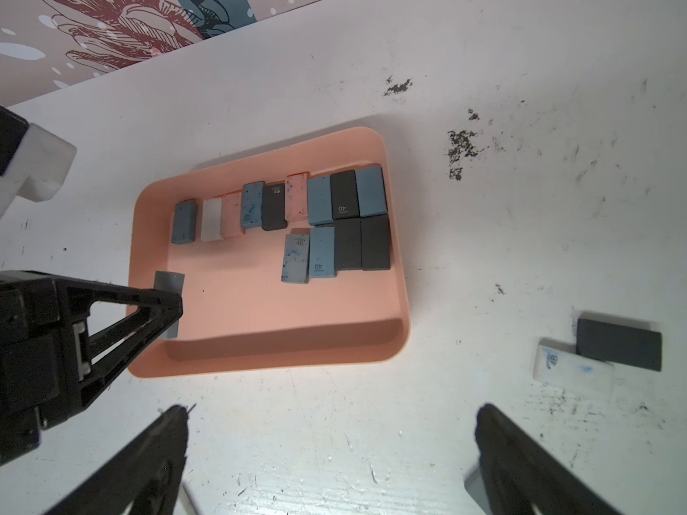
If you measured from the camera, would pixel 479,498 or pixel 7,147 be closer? pixel 7,147
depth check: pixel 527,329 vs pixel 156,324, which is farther pixel 527,329
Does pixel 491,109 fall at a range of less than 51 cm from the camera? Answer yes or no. yes
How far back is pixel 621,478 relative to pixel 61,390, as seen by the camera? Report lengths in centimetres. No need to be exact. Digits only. 8
